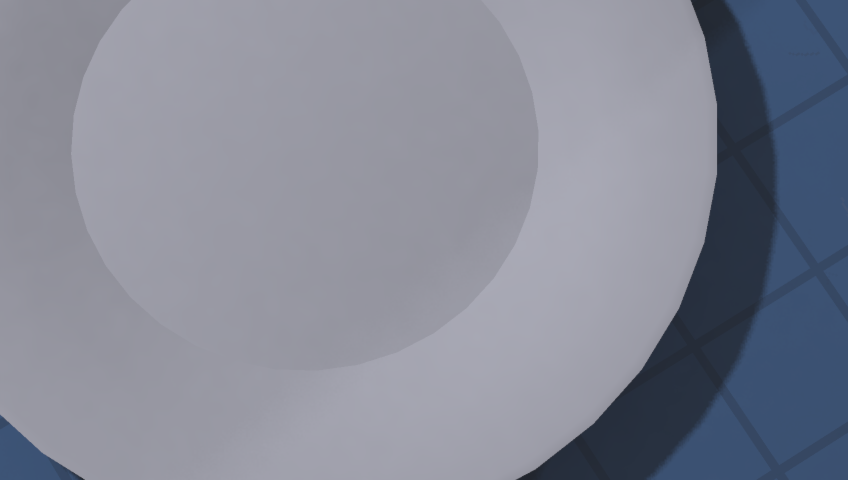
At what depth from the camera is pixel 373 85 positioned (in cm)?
77.1

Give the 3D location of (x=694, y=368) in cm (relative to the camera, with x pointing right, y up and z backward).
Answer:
(7.8, -3.7, -75.5)

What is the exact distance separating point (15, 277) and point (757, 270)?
21.3 centimetres

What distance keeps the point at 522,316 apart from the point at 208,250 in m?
0.09

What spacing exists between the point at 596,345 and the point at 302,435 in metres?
0.09

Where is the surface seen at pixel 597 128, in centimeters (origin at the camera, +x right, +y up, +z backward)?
(5.0, 3.2, -76.3)

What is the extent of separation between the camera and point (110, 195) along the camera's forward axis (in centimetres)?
76.1

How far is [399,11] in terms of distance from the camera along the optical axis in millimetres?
777

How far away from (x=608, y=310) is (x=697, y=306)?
0.03 meters

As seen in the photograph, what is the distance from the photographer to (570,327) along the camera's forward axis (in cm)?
74.3

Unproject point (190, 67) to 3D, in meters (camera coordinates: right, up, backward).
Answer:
(-0.069, 0.051, -0.771)

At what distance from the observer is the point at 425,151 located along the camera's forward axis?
2.513 feet

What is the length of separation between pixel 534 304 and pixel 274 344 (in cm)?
7.5

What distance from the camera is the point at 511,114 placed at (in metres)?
0.77

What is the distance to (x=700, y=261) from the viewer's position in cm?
76.3

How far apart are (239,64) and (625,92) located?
4.47 inches

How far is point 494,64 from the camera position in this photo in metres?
0.77

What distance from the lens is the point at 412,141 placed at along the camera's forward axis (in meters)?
0.77
